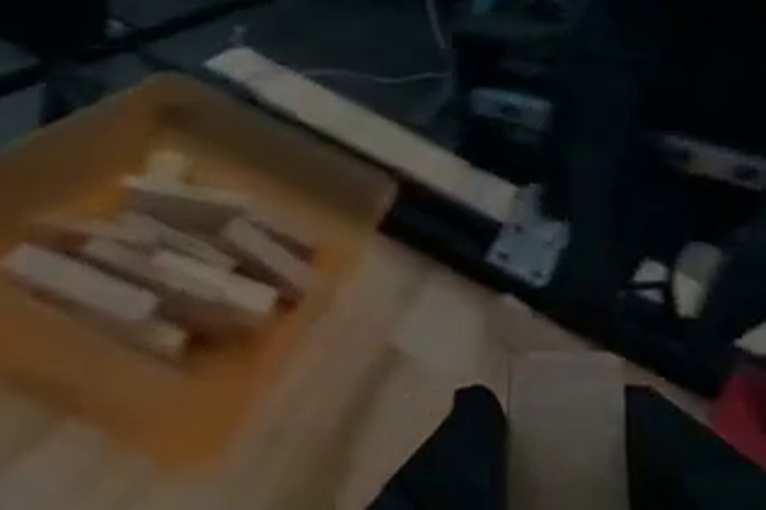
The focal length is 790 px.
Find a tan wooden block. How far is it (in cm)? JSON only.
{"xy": [267, 262], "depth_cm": 49.1}
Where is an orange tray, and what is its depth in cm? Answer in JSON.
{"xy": [170, 407], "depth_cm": 37.1}
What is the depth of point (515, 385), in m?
0.10
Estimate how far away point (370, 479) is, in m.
0.43
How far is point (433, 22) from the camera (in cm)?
361.1
